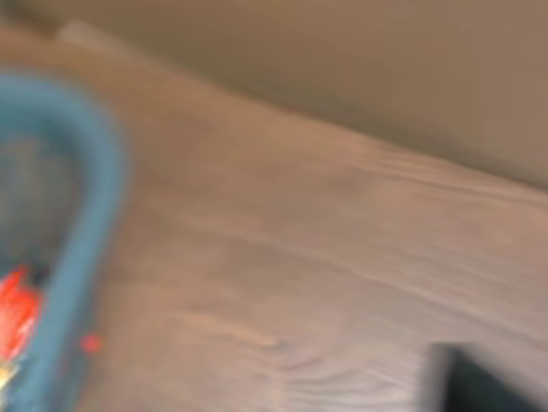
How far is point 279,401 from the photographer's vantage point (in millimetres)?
551

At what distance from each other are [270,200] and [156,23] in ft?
0.849

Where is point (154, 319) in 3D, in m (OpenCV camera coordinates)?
(-0.111, 0.105, 0.568)

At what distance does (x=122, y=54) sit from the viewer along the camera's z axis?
732 mm

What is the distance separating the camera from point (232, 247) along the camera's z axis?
24.25 inches

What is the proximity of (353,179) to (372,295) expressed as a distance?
12.9cm

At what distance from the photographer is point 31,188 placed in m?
0.418

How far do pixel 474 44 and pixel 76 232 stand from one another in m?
0.438

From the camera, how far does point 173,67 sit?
74.7cm

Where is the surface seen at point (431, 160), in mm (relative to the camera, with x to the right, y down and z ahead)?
(167, -51, 702)

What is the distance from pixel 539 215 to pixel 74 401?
0.495 meters

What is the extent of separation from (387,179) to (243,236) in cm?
17.1

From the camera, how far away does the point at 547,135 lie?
64.8 cm

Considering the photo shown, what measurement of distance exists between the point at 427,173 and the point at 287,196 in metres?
0.156

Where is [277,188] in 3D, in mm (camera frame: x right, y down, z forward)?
(2, -19, 657)

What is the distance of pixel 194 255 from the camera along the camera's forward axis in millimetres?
606

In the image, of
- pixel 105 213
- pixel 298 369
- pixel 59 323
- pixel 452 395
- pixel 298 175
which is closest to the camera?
pixel 452 395

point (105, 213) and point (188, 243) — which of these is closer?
point (105, 213)

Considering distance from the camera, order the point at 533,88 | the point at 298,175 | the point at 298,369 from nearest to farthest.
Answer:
the point at 298,369
the point at 533,88
the point at 298,175

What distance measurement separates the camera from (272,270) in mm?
611

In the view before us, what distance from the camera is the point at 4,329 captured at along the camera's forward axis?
473 millimetres

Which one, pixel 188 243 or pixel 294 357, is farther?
pixel 188 243

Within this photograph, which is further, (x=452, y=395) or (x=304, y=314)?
(x=304, y=314)
